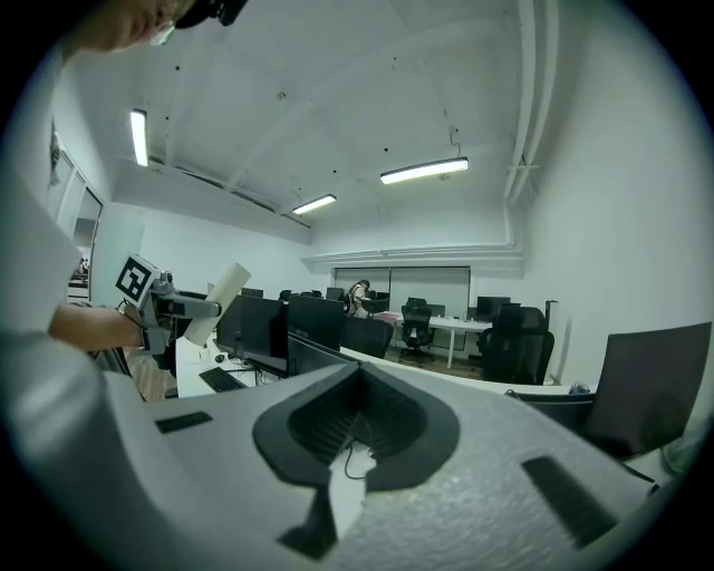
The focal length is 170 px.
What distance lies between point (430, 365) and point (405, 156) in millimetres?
3553

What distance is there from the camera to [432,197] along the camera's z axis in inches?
127.74

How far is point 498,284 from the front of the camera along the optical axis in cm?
262.9

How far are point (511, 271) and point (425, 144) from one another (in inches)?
104.46

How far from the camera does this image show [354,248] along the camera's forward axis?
438.4 cm

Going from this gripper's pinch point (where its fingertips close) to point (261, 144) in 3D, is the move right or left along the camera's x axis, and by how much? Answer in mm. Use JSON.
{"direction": "left", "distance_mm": 1494}

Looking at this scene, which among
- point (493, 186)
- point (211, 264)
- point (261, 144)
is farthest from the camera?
point (211, 264)

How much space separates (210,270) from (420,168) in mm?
4481

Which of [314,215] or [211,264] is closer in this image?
[211,264]

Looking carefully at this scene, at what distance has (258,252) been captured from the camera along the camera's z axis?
4058 millimetres

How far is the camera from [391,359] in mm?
2921

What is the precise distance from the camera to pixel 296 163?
8.829ft

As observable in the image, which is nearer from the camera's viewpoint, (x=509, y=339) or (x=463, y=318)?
(x=509, y=339)

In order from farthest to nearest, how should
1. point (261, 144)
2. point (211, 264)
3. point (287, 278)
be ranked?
point (287, 278), point (211, 264), point (261, 144)

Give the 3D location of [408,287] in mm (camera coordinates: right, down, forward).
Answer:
(1182, 159, 3820)

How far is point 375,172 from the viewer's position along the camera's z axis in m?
2.836

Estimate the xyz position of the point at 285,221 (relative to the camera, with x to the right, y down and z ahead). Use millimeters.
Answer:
(-2206, -1787, 4721)

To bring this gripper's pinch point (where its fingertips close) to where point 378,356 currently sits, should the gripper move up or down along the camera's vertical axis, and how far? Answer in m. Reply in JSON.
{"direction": "down", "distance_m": 0.619}

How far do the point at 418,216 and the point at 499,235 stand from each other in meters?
1.655

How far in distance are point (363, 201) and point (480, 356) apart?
4.243 m

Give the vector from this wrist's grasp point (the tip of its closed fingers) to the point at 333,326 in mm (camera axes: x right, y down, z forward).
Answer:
(-138, 213, 844)

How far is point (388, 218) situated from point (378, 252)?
39.15 inches

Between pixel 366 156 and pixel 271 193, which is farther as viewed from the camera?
pixel 271 193

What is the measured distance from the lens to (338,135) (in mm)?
2055

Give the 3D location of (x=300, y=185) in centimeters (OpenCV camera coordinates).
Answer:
(-129.3, -213.8, 341.0)

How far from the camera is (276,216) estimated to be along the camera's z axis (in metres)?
4.478

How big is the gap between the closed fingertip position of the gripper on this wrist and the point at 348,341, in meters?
1.623
